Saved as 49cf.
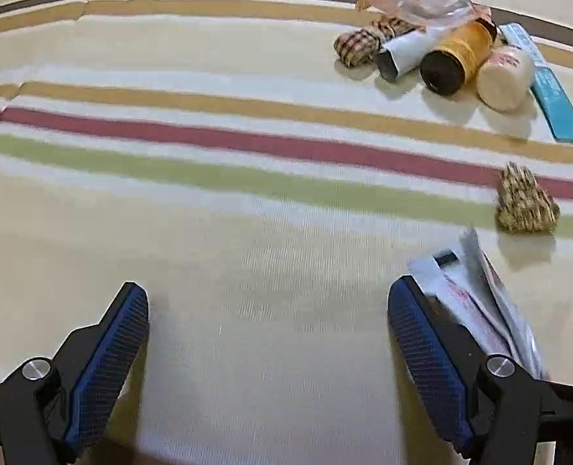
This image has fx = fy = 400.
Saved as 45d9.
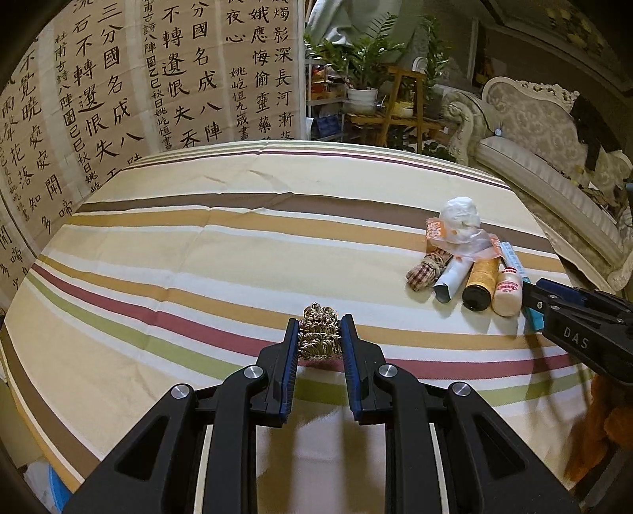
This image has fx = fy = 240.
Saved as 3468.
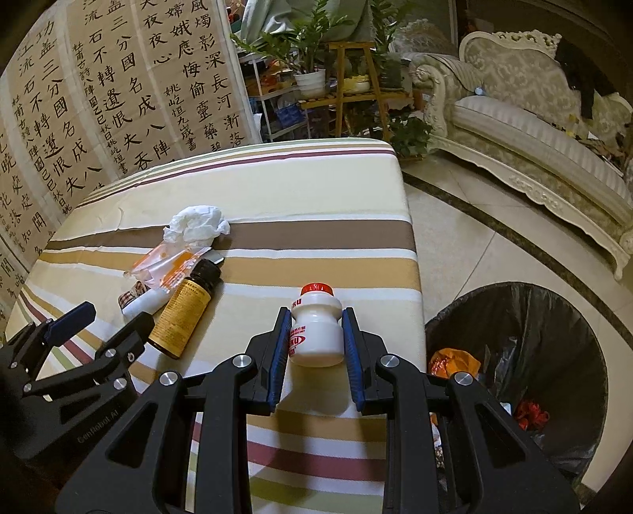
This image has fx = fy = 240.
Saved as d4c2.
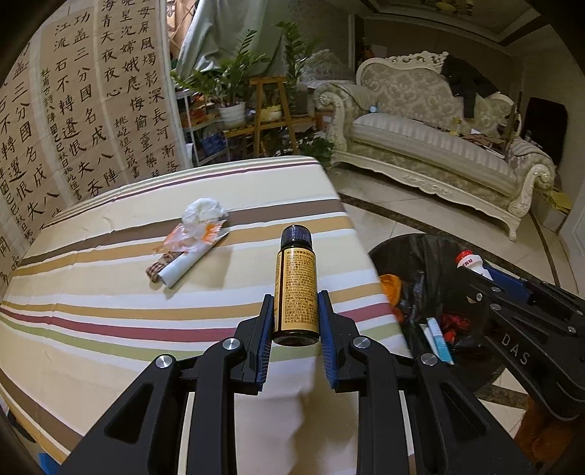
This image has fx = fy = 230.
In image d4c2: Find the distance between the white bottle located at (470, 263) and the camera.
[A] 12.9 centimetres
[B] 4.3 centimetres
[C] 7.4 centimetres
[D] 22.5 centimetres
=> [A] 12.9 centimetres
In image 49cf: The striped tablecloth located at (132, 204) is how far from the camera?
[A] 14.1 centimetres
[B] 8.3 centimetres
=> [A] 14.1 centimetres
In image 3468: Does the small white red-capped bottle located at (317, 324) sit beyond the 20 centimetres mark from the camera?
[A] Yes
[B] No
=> [B] No
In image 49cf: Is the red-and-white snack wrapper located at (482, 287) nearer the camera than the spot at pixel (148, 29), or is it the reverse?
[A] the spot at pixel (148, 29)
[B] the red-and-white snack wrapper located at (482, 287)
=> [B] the red-and-white snack wrapper located at (482, 287)
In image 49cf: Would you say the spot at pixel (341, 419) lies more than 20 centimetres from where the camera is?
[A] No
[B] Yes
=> [A] No
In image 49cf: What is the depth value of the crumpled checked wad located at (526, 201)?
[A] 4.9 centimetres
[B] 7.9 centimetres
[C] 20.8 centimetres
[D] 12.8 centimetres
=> [D] 12.8 centimetres
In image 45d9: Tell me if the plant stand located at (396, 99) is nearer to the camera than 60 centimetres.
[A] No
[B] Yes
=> [A] No
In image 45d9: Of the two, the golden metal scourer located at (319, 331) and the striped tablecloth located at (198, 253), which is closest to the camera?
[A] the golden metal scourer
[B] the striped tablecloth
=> [A] the golden metal scourer
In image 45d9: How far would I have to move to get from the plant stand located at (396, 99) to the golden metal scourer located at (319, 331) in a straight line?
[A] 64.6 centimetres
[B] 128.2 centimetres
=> [B] 128.2 centimetres
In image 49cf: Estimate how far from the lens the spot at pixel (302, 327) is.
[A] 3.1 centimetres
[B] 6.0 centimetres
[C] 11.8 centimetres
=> [C] 11.8 centimetres
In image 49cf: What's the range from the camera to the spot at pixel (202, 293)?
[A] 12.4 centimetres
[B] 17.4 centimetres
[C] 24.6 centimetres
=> [A] 12.4 centimetres
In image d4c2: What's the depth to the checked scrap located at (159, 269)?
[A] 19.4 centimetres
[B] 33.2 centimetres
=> [A] 19.4 centimetres
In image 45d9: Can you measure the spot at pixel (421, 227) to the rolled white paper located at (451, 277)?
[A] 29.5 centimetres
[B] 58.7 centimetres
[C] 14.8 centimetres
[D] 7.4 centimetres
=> [D] 7.4 centimetres
